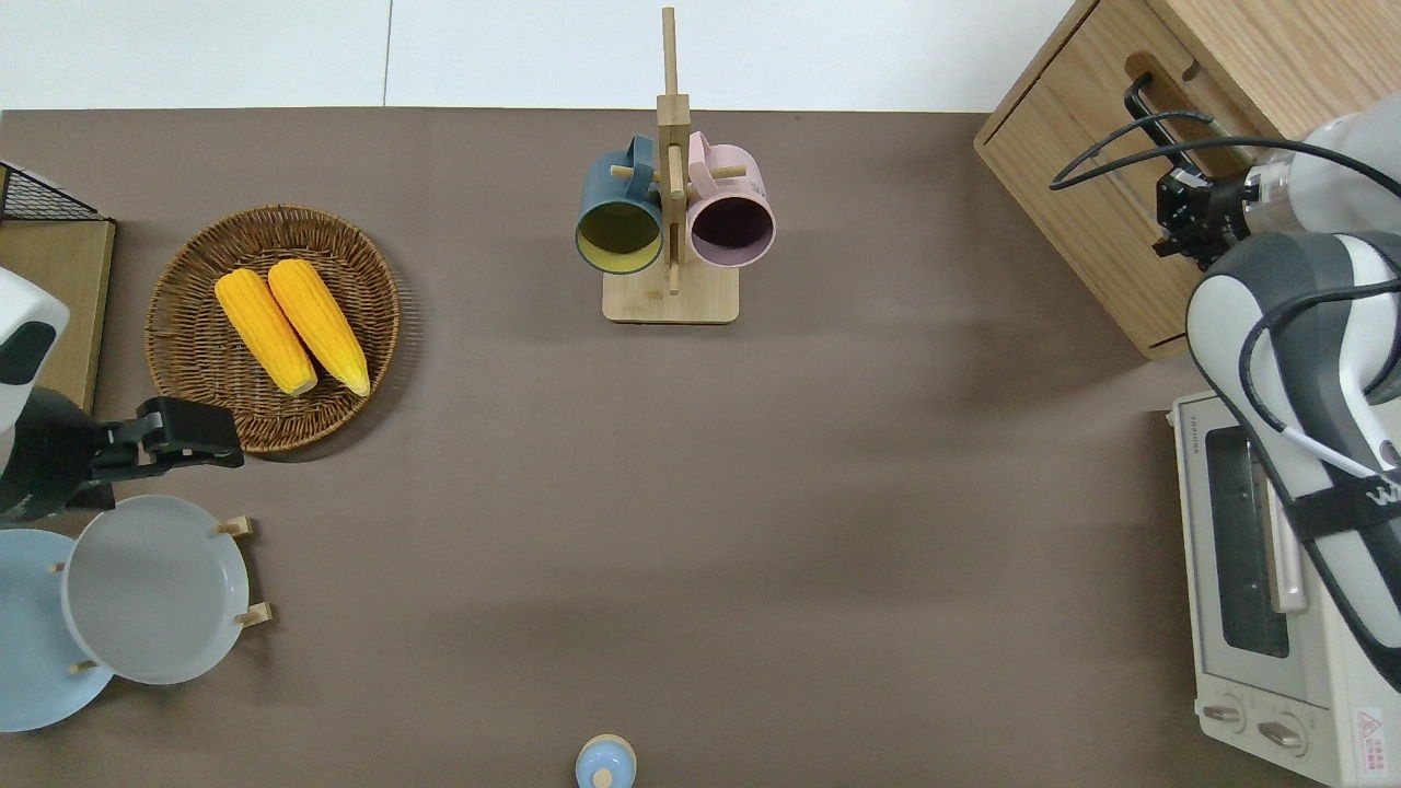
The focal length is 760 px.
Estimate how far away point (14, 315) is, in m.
0.341
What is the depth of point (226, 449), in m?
0.472
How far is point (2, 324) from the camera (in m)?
0.337
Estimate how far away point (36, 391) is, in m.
0.389
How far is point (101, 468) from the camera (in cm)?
43.2
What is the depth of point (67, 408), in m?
0.398
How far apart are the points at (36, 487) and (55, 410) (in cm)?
4.0
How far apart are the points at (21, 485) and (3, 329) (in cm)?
8.3
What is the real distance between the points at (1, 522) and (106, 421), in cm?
6.6
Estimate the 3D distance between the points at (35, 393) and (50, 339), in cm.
5.2
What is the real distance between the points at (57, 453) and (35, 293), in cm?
8.7
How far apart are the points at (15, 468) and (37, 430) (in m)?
0.021
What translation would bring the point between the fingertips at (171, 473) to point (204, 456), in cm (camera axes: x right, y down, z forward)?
5.3, -1.5, -4.7
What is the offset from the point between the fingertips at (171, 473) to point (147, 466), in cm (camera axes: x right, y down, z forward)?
3.6, -1.1, -7.2
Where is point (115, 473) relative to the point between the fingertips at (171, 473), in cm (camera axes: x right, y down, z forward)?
2.7, -0.9, -8.5
